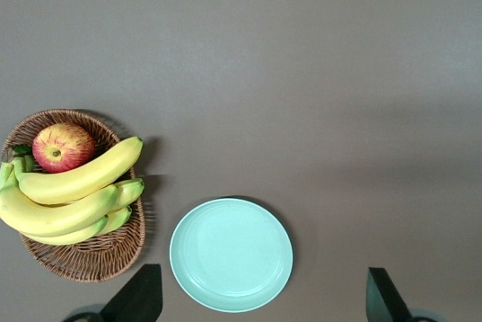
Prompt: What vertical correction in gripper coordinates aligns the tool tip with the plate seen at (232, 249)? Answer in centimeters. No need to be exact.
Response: Move 13 centimeters down.

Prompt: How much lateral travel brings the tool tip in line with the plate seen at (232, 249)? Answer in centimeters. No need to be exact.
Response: It's 8 centimeters to the left.

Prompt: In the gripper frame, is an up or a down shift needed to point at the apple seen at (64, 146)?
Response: Move the gripper up.

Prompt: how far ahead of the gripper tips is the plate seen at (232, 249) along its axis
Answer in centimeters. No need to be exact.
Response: 40 centimeters in the pointing direction.

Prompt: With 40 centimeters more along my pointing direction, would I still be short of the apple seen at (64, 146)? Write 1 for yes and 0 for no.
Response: 0

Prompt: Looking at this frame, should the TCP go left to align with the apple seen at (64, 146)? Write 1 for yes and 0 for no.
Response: 1

